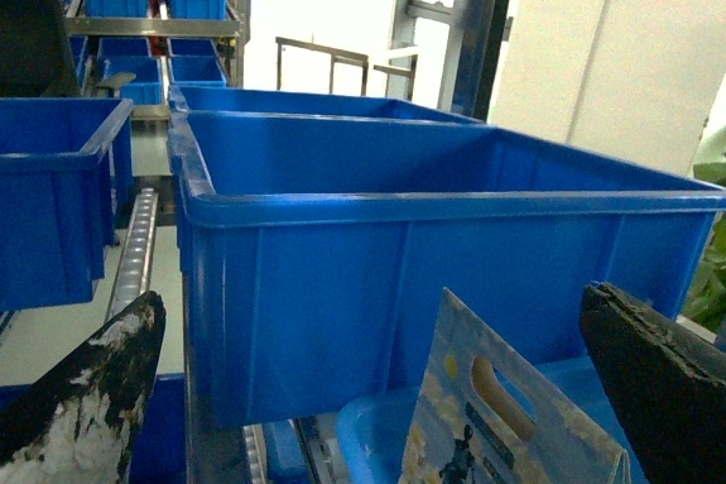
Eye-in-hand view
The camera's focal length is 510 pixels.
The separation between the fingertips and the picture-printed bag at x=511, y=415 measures 6 inches.
